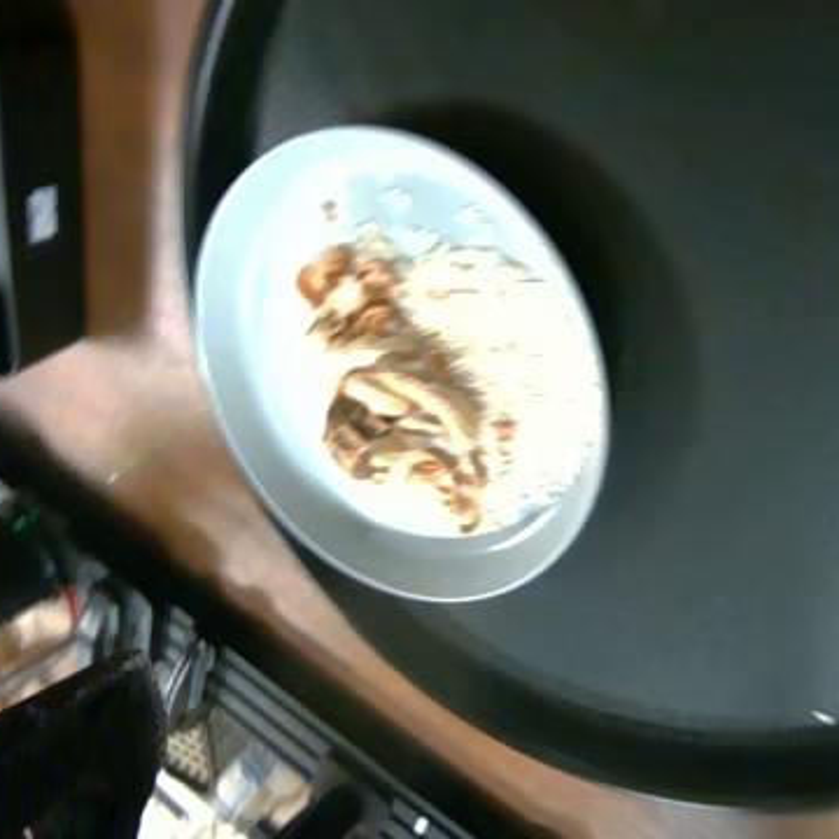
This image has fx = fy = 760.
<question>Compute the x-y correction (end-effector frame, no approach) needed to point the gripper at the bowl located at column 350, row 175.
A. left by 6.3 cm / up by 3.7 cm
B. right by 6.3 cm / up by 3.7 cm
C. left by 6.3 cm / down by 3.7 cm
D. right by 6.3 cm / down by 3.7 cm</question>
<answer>A</answer>
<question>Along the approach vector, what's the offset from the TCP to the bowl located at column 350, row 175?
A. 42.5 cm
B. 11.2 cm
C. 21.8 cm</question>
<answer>C</answer>
